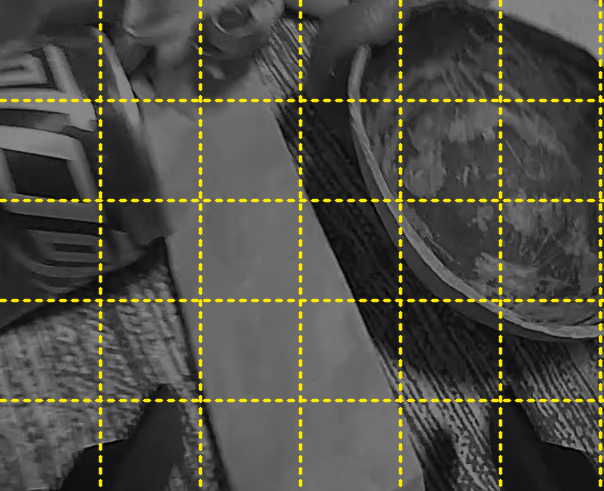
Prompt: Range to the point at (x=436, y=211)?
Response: around 15.6 cm

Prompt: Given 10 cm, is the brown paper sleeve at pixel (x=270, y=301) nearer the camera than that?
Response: nope

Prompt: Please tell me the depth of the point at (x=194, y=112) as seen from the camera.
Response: around 16.3 cm

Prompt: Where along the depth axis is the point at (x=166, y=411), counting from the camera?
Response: around 10.6 cm

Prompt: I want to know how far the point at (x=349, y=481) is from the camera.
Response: around 11.4 cm

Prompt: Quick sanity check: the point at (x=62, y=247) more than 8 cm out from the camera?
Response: yep

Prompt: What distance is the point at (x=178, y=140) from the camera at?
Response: around 15.8 cm

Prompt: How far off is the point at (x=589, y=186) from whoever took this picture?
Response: around 16.4 cm

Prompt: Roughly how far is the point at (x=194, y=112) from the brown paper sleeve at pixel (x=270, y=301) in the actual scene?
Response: around 6.4 cm

